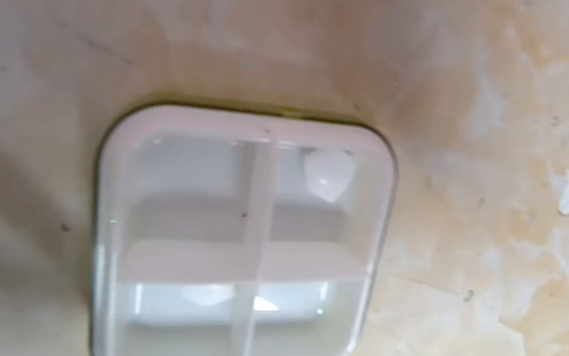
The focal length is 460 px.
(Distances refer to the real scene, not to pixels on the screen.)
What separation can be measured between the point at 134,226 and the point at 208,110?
0.03 m

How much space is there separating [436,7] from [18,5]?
0.10m

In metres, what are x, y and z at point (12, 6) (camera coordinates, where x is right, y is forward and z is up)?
(-0.054, 0.097, 0.032)

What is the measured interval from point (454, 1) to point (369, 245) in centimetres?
6.5

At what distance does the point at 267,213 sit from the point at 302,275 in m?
0.02

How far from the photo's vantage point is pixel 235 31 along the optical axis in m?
0.11

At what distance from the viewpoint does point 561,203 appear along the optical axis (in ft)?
0.50

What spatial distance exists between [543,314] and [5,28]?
0.19 m

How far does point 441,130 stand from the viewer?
131 millimetres

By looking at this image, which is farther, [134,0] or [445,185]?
[445,185]

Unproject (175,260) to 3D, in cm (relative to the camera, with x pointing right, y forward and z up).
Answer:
(-2.6, 11.9, -1.9)

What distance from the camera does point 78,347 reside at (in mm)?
129

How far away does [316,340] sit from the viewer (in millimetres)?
129

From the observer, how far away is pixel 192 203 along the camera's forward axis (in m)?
0.12

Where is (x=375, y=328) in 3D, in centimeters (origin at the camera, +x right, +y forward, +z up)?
(3.1, 15.2, -4.7)

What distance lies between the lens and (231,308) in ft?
0.40

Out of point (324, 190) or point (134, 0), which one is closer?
point (134, 0)

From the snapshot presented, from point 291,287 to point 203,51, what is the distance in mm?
60

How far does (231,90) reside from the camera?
113 millimetres

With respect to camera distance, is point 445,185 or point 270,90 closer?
point 270,90

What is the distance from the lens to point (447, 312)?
0.16m
